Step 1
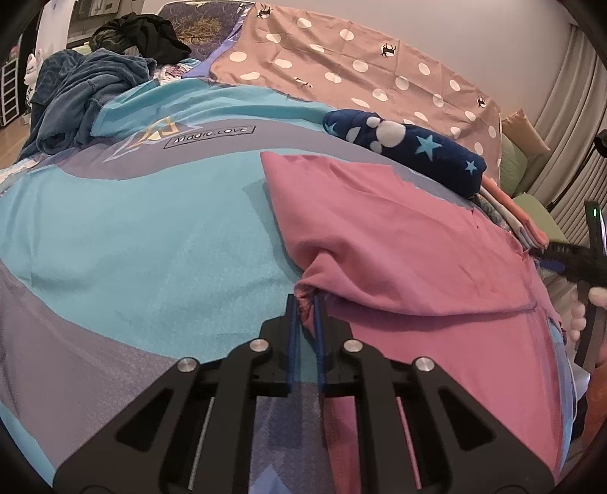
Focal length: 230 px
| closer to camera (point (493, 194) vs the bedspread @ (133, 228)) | the bedspread @ (133, 228) |
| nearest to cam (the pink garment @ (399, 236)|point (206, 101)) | the pink garment @ (399, 236) |
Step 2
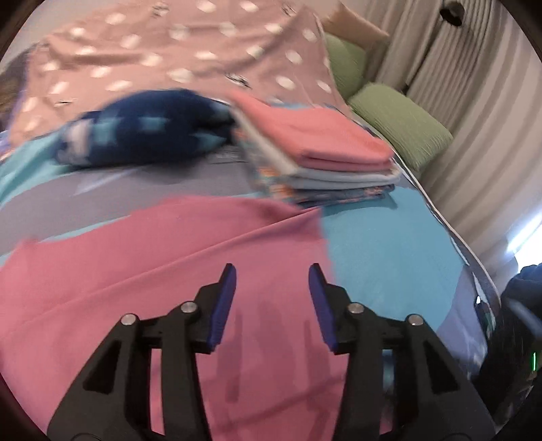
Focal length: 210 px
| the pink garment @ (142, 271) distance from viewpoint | 141 millimetres |
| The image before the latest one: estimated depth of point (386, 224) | 190 millimetres |
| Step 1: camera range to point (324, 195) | 192 millimetres |
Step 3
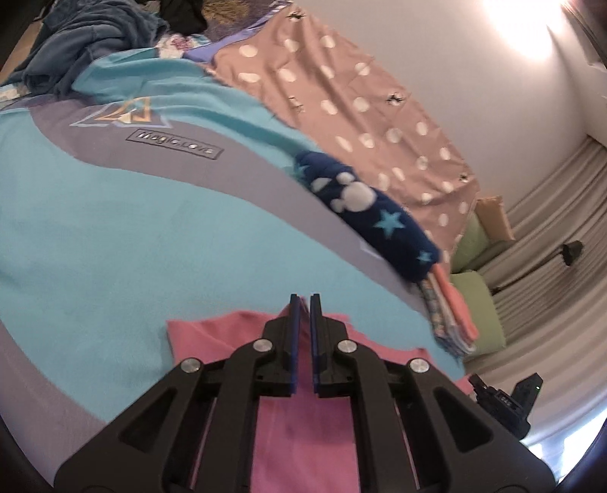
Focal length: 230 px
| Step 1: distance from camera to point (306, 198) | 179 millimetres |
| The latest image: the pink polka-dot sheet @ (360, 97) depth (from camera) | 824 millimetres |
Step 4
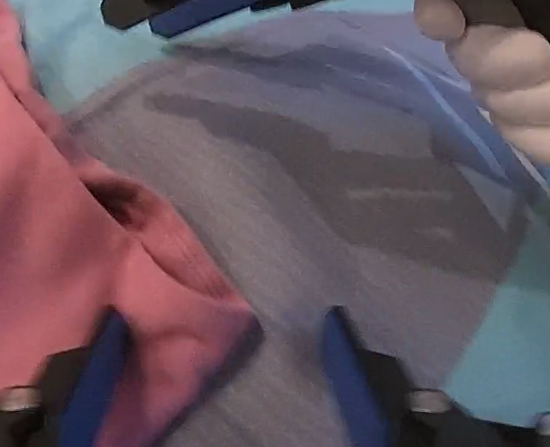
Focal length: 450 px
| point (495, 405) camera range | 122 millimetres |
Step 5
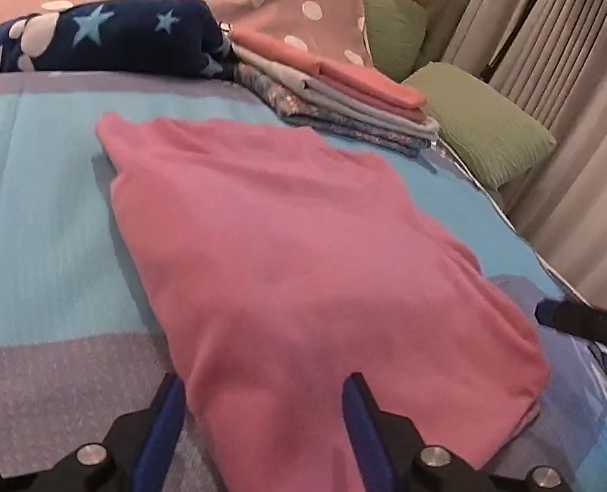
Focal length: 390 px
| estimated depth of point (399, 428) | 86 millimetres |
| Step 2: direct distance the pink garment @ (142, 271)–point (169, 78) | 584 millimetres |
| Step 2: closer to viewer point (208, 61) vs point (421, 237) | point (421, 237) |
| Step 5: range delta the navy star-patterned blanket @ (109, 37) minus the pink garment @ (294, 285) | 186 millimetres |
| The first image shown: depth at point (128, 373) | 91 millimetres |
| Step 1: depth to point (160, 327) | 114 millimetres |
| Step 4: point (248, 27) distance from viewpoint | 213 millimetres |
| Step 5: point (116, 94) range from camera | 301 millimetres |
